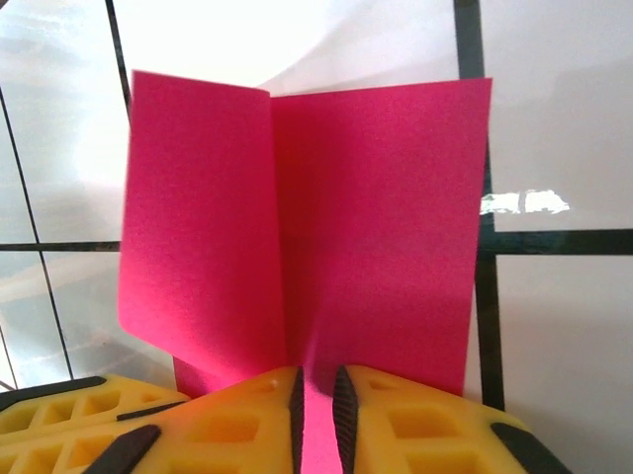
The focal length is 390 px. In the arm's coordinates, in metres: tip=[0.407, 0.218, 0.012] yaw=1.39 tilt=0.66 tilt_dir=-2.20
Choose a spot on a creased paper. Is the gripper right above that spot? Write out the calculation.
Creased paper: pixel (375, 226)
Spot straight below the gripper: (325, 384)
Error right in the image ≈ 0.013 m
Error up in the image ≈ 0.039 m
Image right, in the arm's axes = (cos(yaw), sin(yaw)) = (cos(1.39), sin(1.39)) = (0.180, 0.984)
Image up, in the arm's axes = (-sin(yaw), cos(yaw)) = (-0.984, 0.180)
Move = error right × image right + error up × image up = 0.013 × (0.180, 0.984) + 0.039 × (-0.984, 0.180) = (-0.036, 0.020) m
New position = tip + move = (0.407, 0.218) + (-0.036, 0.020) = (0.371, 0.238) m
Length of the move = √((-0.036)² + 0.020²) = 0.041 m
Lined up (within 0.02 m)? 0.041 ≥ 0.02, so no
